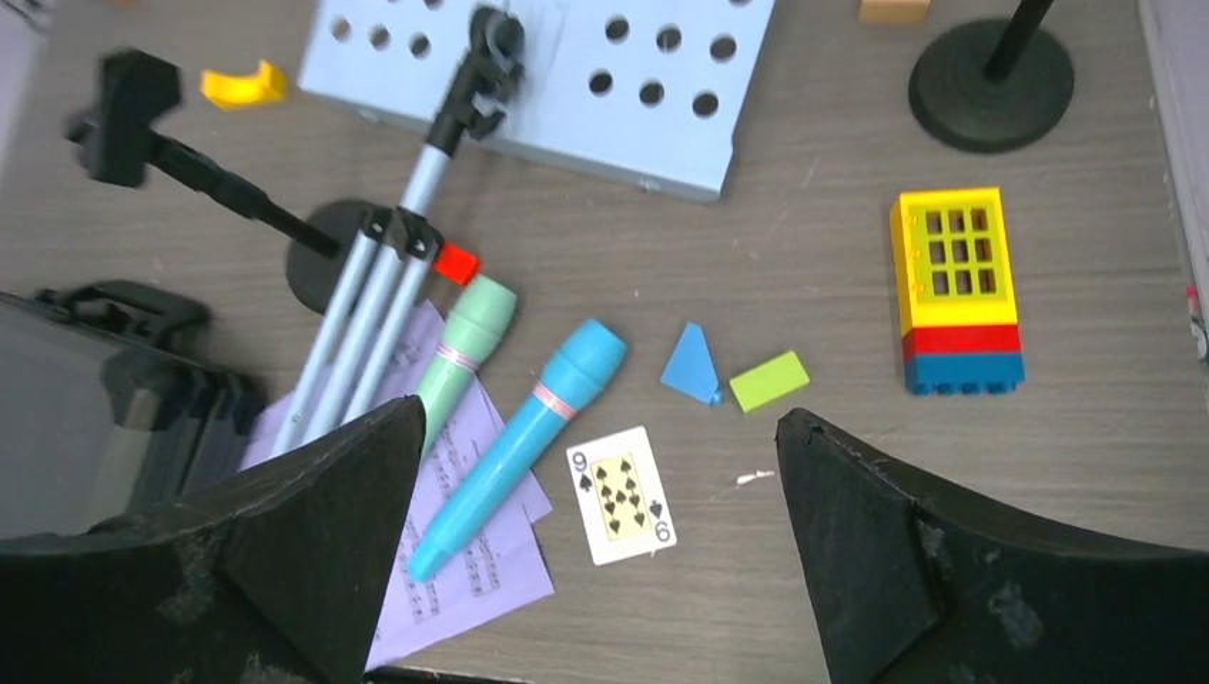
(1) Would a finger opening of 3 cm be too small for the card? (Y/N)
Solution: Y
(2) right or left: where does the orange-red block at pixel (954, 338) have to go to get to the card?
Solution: left
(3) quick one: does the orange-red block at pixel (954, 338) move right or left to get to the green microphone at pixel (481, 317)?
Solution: left
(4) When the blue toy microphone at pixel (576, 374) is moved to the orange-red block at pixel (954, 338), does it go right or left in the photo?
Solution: right
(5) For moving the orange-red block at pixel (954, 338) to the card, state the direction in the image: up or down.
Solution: down
